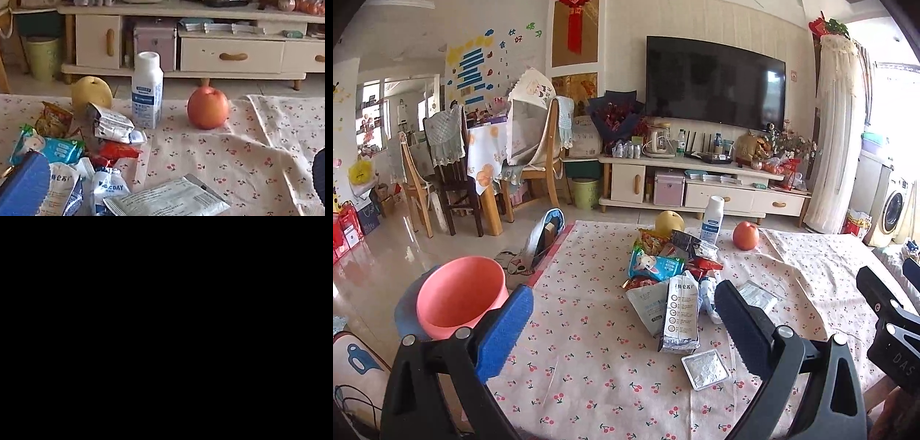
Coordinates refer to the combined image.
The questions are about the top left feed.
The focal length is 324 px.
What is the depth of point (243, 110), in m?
0.659
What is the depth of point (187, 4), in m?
1.732
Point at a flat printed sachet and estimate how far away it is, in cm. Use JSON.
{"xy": [169, 208], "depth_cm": 36.1}
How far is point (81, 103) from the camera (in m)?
0.579
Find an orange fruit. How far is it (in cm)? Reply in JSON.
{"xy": [208, 109], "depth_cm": 57.7}
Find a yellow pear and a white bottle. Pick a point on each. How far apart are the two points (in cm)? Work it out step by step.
Yellow pear: at (91, 94), depth ≈ 58.1 cm
White bottle: at (148, 91), depth ≈ 56.2 cm
Difference in the image plane ≈ 10.9 cm
Depth difference = 58.1 − 56.2 = 1.9 cm
Straight-line distance = √(difference in the image plane² + depth difference²) = √(10.9² + 1.9²) = 11.1 cm
